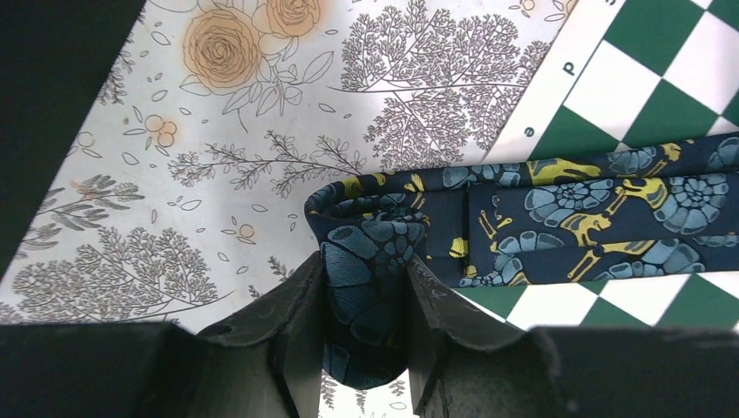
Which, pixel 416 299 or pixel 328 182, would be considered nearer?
pixel 416 299

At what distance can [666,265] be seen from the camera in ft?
0.623

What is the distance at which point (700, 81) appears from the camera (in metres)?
0.189

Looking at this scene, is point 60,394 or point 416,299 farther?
point 416,299

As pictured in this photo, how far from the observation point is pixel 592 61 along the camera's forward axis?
188 millimetres

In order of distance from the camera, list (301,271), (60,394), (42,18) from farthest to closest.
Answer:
(42,18) > (301,271) > (60,394)

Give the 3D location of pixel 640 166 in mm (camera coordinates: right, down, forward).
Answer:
(135, -23, 186)

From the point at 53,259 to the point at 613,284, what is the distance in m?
0.303

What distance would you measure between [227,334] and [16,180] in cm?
19.9

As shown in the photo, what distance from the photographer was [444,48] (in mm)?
187

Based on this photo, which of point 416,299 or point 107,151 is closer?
point 416,299

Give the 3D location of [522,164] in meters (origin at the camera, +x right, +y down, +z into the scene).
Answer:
(0.077, -0.025, 0.189)

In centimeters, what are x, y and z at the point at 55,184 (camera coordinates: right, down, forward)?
(-16.5, -1.5, 19.3)

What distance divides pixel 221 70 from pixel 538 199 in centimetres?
17.1

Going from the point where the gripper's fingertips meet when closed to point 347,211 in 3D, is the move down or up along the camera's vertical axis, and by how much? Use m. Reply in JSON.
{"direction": "up", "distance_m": 0.020}

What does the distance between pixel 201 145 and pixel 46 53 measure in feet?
0.277

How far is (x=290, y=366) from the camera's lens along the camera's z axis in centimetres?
7.9

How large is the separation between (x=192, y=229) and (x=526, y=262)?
175mm

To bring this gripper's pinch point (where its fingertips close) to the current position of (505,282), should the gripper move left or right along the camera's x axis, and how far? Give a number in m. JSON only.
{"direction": "right", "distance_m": 0.071}

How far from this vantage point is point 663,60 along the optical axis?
18.8 centimetres

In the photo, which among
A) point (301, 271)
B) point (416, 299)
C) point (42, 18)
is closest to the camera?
point (416, 299)

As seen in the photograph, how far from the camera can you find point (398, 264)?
11.9cm

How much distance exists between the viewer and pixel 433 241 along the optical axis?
18.8 centimetres

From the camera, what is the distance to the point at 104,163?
7.58 inches

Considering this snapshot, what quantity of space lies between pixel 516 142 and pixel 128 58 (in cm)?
20.0

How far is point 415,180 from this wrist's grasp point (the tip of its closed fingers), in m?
0.057

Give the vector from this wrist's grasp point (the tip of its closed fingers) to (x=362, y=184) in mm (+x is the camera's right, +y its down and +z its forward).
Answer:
(-2, -32, 30)
